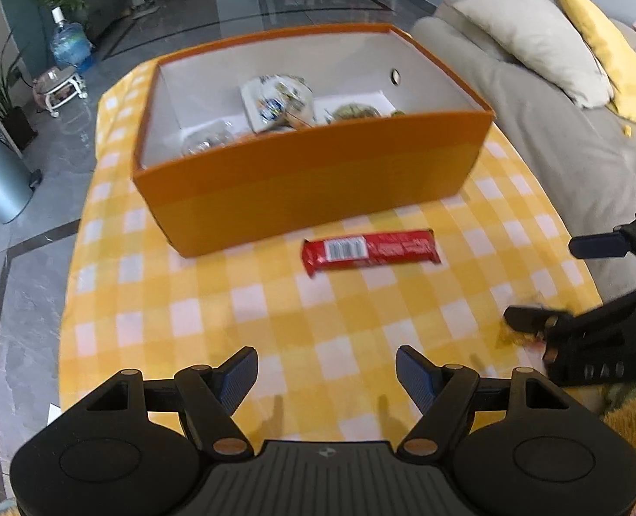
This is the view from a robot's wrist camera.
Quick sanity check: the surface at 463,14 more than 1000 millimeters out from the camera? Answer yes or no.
no
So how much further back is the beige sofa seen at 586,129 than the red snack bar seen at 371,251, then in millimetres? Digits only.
159
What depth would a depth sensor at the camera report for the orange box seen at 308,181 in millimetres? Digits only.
242
